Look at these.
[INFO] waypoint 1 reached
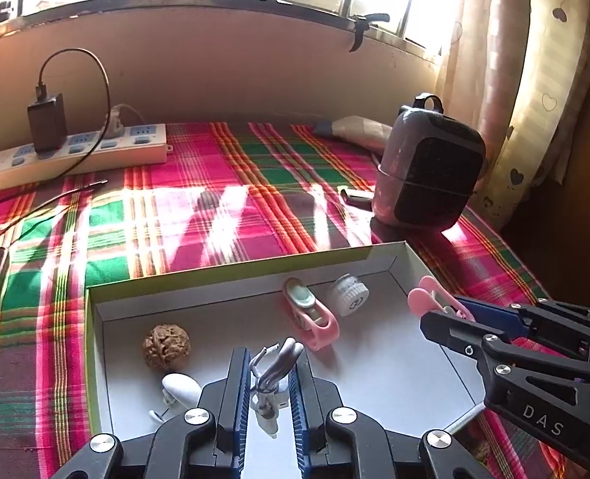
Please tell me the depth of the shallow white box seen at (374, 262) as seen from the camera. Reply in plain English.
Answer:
That's 25.2 cm.
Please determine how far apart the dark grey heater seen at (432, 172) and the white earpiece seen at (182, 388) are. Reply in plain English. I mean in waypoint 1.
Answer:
Roughly 28.1 cm in a straight line.
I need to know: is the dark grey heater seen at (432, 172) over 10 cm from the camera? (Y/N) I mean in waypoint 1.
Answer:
Y
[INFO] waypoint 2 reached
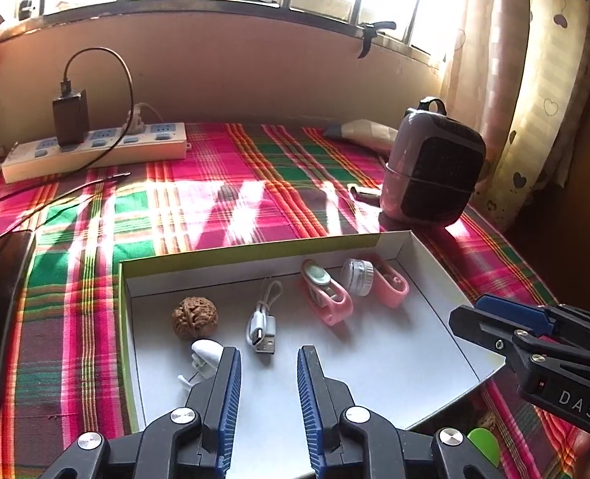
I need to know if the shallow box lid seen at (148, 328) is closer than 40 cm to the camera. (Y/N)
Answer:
Y
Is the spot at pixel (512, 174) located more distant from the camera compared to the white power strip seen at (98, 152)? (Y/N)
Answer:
Y
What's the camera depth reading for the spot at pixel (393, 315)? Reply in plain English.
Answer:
Roughly 23.3 cm.
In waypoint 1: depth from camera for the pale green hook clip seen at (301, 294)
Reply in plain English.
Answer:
Roughly 19.8 cm.
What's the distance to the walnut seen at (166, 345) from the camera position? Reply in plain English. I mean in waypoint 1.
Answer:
Estimated at 14.6 cm.
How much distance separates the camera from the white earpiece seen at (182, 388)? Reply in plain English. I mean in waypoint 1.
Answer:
It's about 13.1 cm away.
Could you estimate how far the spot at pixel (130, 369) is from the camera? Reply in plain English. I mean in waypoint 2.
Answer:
Looks like 13.3 cm.
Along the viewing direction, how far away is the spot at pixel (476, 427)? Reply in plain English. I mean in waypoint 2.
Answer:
Roughly 15.1 cm from the viewpoint.
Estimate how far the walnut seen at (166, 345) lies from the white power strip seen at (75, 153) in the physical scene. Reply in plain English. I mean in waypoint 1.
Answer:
Approximately 27.7 cm.
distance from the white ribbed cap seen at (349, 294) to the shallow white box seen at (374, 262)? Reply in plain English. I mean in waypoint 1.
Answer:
About 5.8 cm.
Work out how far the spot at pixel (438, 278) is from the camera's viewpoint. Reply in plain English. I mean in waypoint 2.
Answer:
Maybe 24.4 cm.
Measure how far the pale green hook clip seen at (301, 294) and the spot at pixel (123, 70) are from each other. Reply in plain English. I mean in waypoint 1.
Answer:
Around 44.1 cm.
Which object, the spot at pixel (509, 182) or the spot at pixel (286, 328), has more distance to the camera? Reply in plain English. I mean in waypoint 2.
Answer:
The farther one is the spot at pixel (509, 182).
